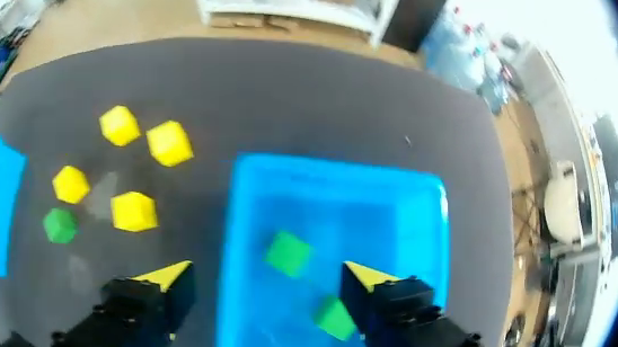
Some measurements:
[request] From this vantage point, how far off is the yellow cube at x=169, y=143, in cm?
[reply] 21.1
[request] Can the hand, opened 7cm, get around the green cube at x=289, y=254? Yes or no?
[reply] yes
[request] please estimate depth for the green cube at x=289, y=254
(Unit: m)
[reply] 0.184
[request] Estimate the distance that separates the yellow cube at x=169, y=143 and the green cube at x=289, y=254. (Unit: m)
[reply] 0.149
